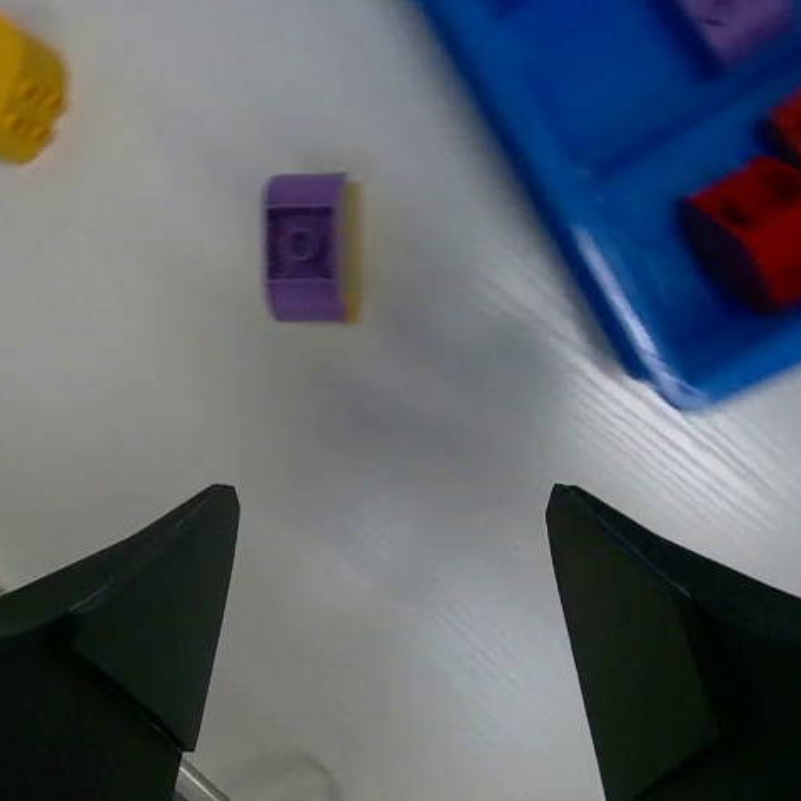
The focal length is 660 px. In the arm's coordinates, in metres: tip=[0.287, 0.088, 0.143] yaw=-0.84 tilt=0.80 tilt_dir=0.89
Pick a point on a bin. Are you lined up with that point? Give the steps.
Bin: at (566, 201)
Where the gripper would land, going straight down: (451, 433)
Error right in the image ≈ 0.044 m
Error up in the image ≈ 0.082 m
Image right, in the arm's axes = (cos(yaw), sin(yaw)) = (cos(-0.84), sin(-0.84)) = (0.667, -0.745)
Image up, in the arm's axes = (-sin(yaw), cos(yaw)) = (0.745, 0.667)
Move = error right × image right + error up × image up = 0.044 × (0.667, -0.745) + 0.082 × (0.745, 0.667) = (0.090, 0.022) m
Goal = tip + move = (0.287, 0.088) + (0.090, 0.022) = (0.377, 0.110) m
Distance to move = √(0.090² + 0.022²) = 0.093 m
Lined up (within 0.02 m)? 0.093 ≥ 0.02, so no
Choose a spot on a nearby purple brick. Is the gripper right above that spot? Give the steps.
Nearby purple brick: at (307, 246)
Where the gripper would land, going straight down: (451, 433)
Error right in the image ≈ -0.055 m
Error up in the image ≈ 0.080 m
Image right, in the arm's axes = (cos(yaw), sin(yaw)) = (cos(-0.84), sin(-0.84)) = (0.667, -0.745)
Image up, in the arm's axes = (-sin(yaw), cos(yaw)) = (0.745, 0.667)
Move = error right × image right + error up × image up = -0.055 × (0.667, -0.745) + 0.080 × (0.745, 0.667) = (0.023, 0.094) m
Goal = tip + move = (0.287, 0.088) + (0.023, 0.094) = (0.310, 0.182) m
Distance to move = √(0.023² + 0.094²) = 0.097 m
Lined up (within 0.02 m)? 0.097 ≥ 0.02, so no
